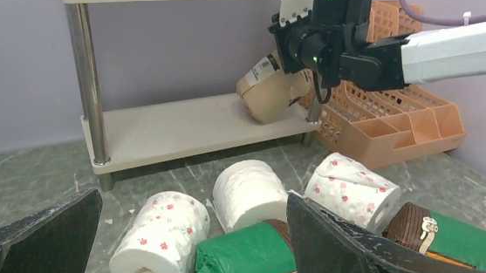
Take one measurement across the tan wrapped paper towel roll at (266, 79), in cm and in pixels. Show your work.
Actual size ≈ 10.9 cm
Endpoints: (255, 64), (287, 107)
Size in pixels = √((287 − 255)² + (107 − 64)²) = 54 px
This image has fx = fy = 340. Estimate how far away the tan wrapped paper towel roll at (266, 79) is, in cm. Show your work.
Distance = focal length × actual size / size in pixels = 340 × 10.9 / 54 = 68.6 cm
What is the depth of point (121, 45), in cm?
72.7
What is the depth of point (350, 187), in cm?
54.4
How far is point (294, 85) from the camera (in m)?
0.643
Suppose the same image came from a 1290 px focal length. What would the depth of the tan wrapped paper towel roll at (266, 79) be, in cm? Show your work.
Distance = focal length × actual size / size in pixels = 1290 × 10.9 / 54 = 260.4 cm
